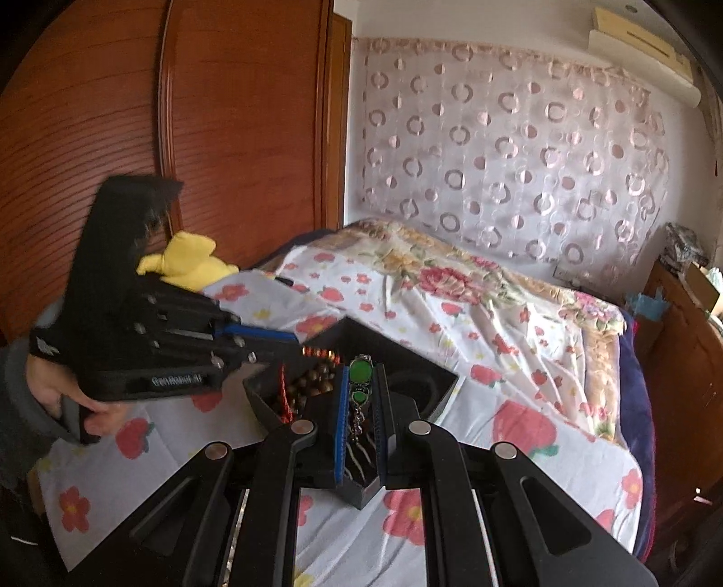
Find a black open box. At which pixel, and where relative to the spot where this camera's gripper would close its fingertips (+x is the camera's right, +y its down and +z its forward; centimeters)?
[445, 384], offset (6.9, 3.0, 8.8)

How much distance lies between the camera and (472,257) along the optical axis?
120.6 cm

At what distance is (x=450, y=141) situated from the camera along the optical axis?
158.0 cm

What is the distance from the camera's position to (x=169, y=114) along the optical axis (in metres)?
0.514

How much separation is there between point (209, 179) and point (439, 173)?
153.0 cm

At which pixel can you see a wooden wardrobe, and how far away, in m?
[203, 135], 0.653 m

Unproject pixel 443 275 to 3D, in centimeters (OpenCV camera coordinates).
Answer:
(32.0, -11.3, 105.0)

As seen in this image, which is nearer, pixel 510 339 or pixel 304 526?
pixel 304 526

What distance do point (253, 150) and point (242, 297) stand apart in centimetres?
73.6

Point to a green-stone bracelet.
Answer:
(361,370)

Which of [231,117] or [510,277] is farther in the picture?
[510,277]

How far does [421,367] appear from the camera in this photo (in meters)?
0.237

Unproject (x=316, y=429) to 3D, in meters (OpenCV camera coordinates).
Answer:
(-0.013, 0.038, 0.078)

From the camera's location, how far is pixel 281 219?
1.108m

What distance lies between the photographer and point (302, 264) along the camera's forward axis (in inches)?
37.75

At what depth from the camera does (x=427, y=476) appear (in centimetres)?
6.2

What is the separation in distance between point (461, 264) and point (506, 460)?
1.171m

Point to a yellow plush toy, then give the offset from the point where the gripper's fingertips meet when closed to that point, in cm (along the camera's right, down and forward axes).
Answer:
(190, 262), offset (-43.1, -14.4, 47.1)

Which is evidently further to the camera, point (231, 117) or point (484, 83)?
point (484, 83)

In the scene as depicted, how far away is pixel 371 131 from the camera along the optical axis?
1.832 m

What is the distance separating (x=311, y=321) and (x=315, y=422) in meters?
0.281
